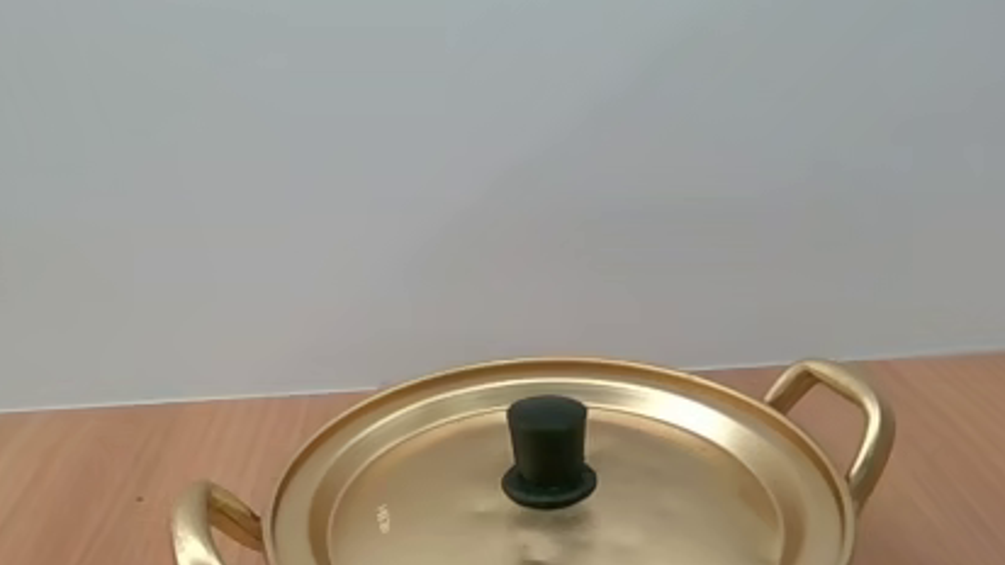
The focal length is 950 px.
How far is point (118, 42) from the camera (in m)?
0.414
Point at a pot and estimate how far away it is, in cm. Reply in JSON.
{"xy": [616, 541], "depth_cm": 25.6}
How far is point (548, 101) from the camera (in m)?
0.435
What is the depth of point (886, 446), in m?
0.281
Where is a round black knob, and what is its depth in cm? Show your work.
Pixel: (551, 478)
Endpoints: (548, 395), (548, 507)
Size in pixels = 507 - 395 = 112 px
True size: about 3.2 cm
Depth = focal length * true size / size in pixels = 950 * 3.2 / 112 = 27.1 cm
